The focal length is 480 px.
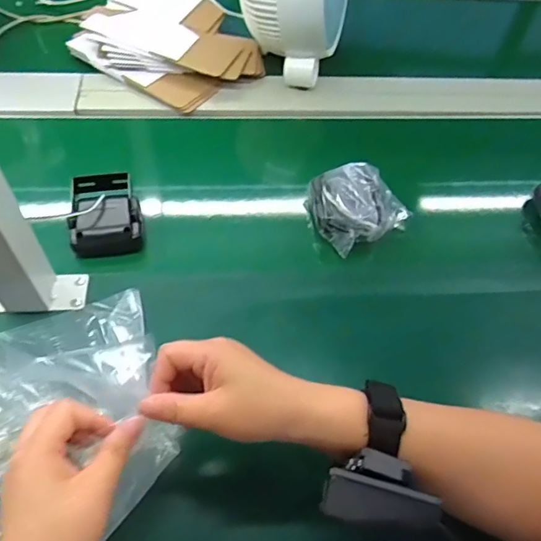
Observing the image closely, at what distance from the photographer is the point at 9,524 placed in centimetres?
26.6

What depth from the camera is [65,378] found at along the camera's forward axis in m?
0.414

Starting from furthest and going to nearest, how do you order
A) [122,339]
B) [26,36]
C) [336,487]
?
[26,36] → [122,339] → [336,487]

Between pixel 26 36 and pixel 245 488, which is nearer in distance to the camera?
pixel 245 488

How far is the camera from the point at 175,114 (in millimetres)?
637

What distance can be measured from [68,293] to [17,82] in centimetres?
33.8

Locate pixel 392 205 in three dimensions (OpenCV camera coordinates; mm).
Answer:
(135, -72, 535)

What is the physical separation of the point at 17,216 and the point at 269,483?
11.62 inches

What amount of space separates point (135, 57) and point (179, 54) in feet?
0.194

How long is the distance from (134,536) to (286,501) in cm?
12.1

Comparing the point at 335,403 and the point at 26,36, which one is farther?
the point at 26,36

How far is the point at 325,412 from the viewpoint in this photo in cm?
32.5

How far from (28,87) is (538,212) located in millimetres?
653

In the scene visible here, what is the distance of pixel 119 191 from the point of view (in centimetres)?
52.3

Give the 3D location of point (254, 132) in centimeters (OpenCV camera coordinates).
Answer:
(-2.6, -22.8, 79.9)

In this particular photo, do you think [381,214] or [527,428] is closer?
[527,428]

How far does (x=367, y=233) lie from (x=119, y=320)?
265 millimetres

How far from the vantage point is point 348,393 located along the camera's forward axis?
1.106 ft

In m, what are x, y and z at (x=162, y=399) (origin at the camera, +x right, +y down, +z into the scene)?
(-0.072, 0.086, 0.324)

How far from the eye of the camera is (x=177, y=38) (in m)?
0.668

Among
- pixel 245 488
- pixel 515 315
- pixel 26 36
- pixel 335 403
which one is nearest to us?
pixel 335 403

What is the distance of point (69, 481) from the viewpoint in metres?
0.278

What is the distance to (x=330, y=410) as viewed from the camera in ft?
1.070
